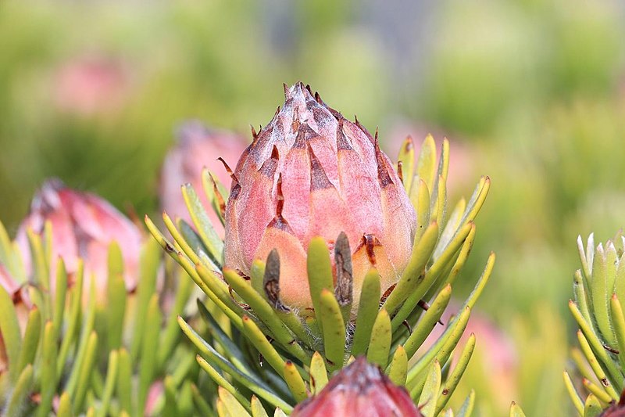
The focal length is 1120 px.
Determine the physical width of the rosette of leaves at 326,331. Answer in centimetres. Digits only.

7

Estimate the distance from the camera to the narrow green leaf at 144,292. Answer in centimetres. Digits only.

32

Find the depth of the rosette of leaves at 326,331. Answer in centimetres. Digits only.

25

